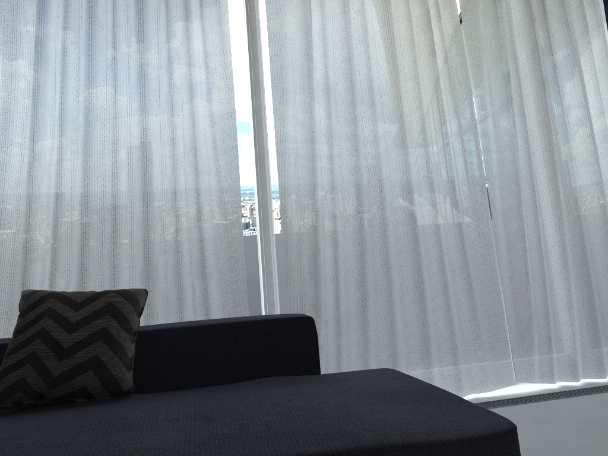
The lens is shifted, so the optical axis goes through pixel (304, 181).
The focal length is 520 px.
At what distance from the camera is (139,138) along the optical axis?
8.22ft

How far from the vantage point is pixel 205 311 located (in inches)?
94.8

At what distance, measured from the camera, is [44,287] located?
7.70 feet

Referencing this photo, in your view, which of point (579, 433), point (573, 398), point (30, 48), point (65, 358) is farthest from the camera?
point (30, 48)

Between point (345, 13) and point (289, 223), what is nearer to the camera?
point (289, 223)

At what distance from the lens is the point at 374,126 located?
2717 millimetres

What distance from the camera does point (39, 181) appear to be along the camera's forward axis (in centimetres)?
239

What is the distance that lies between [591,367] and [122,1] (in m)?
3.06

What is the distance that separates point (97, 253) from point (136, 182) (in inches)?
14.6

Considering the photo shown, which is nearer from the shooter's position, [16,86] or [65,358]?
[65,358]

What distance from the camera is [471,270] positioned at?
267 centimetres

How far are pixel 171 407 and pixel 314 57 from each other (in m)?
1.95

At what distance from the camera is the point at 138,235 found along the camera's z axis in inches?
96.7

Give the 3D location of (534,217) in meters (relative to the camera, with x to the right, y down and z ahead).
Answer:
(1.23, 0.19, 2.79)

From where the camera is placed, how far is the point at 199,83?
2.67m

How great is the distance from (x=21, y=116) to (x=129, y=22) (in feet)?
2.31

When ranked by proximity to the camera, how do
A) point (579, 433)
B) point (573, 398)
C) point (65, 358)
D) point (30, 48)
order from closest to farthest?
point (65, 358)
point (579, 433)
point (573, 398)
point (30, 48)

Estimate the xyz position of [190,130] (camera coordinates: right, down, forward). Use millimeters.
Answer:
(-551, -245, 2557)

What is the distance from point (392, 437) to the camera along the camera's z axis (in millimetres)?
1061

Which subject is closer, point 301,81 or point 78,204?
point 78,204

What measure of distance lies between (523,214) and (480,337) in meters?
0.67

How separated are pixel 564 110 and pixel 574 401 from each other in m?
1.57

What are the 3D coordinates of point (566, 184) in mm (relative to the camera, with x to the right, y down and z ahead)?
(1448, 17, 2891)
